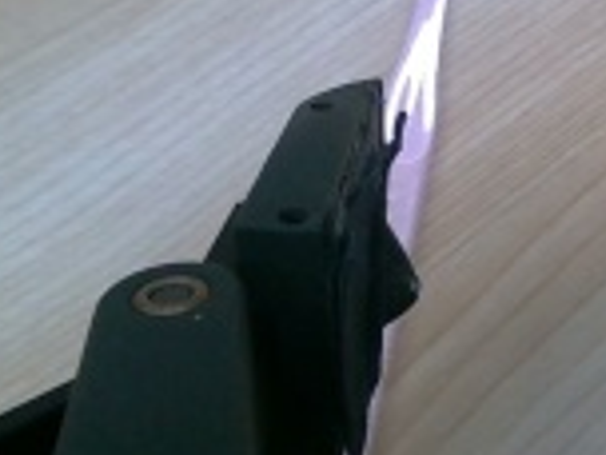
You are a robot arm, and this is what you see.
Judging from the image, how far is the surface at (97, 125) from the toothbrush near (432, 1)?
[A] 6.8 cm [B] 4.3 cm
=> A
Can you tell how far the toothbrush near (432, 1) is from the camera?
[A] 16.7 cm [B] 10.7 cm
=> A
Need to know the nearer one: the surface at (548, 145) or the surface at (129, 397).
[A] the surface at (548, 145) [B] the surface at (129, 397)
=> B
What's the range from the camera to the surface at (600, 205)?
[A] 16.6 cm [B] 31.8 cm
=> A
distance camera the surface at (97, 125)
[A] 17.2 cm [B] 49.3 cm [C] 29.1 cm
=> A
